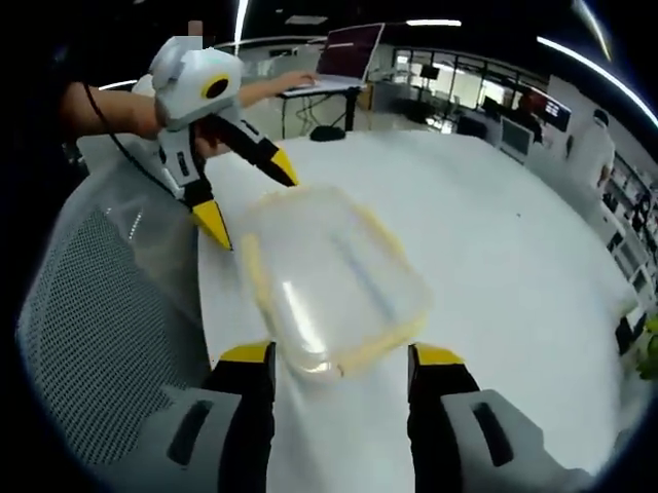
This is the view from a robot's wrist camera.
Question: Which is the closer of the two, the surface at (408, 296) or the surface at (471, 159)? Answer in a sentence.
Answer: Between the surface at (471, 159) and the surface at (408, 296), the nearer to the camera turns out to be the surface at (408, 296).

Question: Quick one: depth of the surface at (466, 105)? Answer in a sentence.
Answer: The surface at (466, 105) appears at a camera distance of 128.8 in.

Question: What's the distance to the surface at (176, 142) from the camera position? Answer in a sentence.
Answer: The distance between the camera and the surface at (176, 142) comes out to 5.3 in.

